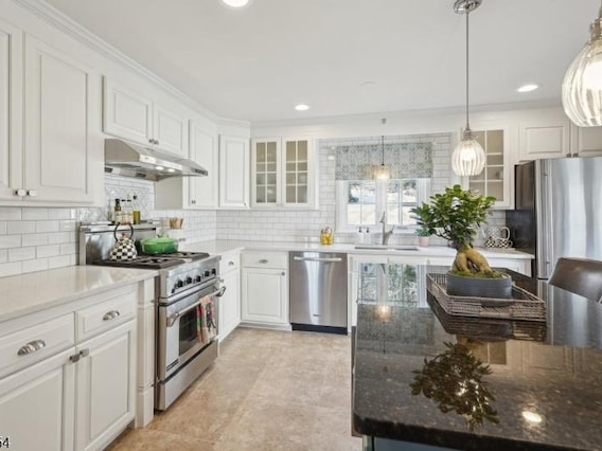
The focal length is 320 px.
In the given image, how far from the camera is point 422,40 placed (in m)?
2.09

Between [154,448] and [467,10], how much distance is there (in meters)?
2.93

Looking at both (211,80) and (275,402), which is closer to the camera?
(275,402)

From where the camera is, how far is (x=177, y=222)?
3226 mm

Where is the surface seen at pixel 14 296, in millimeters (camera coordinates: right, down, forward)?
(-1244, 310, 1359)

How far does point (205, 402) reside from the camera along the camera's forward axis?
7.18 ft

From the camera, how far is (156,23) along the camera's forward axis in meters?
1.85

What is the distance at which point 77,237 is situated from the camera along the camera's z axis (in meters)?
2.20

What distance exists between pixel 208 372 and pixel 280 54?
250 cm

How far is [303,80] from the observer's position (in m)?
2.69

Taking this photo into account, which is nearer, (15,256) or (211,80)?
(15,256)

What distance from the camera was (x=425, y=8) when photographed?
69.7 inches

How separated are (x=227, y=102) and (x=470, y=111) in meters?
2.49

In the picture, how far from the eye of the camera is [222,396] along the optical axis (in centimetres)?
227

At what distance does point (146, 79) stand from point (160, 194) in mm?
1039

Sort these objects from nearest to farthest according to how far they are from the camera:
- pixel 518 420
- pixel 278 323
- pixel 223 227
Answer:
1. pixel 518 420
2. pixel 278 323
3. pixel 223 227

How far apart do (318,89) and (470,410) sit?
9.07 feet

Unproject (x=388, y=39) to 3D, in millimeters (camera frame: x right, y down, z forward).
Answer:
(553, -1183, 2061)

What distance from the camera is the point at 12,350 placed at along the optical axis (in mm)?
1194

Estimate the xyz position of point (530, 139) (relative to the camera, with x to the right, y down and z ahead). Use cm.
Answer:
(232, -88, 332)

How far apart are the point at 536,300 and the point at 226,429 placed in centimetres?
179

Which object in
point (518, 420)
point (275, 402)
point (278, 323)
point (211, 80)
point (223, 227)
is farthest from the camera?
point (223, 227)

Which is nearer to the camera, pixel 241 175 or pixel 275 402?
pixel 275 402
